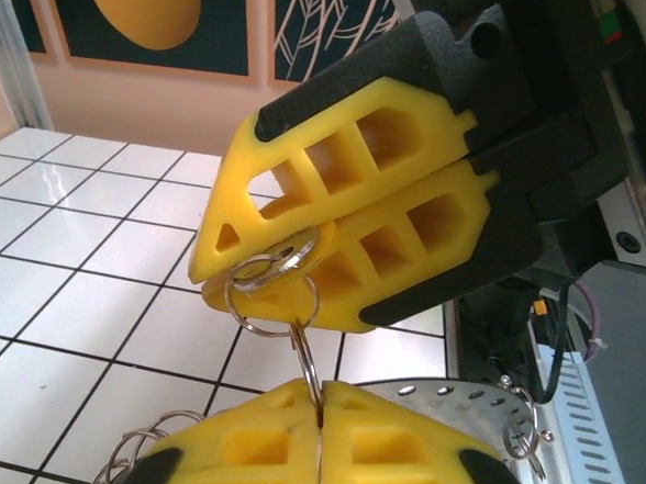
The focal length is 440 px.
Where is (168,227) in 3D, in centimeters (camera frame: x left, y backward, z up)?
(19.4, -53.9, 1.8)

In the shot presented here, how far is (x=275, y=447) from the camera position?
7.2 centimetres

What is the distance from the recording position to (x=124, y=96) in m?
0.731

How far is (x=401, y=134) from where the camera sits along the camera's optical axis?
3.30 inches

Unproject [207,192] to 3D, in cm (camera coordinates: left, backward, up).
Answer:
(16.3, -60.8, 6.9)

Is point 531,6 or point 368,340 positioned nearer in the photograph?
point 531,6

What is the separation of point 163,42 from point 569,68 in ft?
2.353

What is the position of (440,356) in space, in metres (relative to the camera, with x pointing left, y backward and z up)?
(-0.112, -0.416, -0.109)

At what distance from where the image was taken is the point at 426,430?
2.76 inches

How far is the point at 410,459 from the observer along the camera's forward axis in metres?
0.070

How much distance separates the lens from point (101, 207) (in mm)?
562

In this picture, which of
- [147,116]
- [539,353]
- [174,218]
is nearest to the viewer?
[539,353]

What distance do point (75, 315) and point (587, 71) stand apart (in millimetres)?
462

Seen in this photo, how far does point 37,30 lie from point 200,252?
2.688 ft

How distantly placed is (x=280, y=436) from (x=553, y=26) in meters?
0.083

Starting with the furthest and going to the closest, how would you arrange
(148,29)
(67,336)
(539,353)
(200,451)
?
(148,29) → (539,353) → (67,336) → (200,451)

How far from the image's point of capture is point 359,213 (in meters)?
0.086

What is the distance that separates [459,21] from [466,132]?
0.022 m

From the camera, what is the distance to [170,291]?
45.5 centimetres

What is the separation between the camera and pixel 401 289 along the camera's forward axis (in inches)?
3.57

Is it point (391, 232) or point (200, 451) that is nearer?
point (200, 451)

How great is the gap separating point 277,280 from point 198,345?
345 millimetres
